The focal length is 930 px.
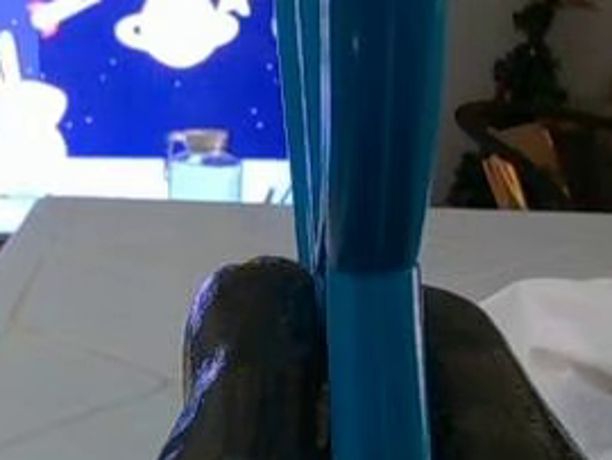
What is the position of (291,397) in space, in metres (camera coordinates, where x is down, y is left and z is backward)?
(0.013, 0.001, -0.071)

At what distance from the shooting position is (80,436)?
35.5 centimetres

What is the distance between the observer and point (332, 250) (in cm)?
6.4

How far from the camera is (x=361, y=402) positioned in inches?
2.47

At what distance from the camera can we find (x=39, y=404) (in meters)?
0.380

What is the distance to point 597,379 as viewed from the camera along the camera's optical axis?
0.374 meters

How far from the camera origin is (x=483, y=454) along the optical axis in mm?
65

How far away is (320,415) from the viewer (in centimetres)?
7.0

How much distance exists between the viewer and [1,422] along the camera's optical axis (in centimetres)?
36.4

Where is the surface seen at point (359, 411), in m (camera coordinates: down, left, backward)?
(0.012, -0.004, -0.063)

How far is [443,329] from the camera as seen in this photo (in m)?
0.078
